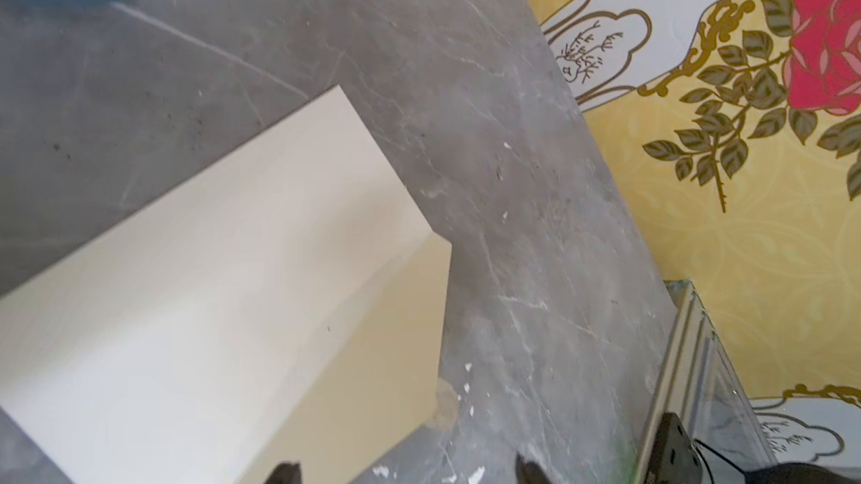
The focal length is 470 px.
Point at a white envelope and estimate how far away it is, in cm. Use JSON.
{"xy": [225, 342], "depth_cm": 21.3}
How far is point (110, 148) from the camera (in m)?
0.204
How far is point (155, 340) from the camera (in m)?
0.195
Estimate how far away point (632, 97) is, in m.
0.588
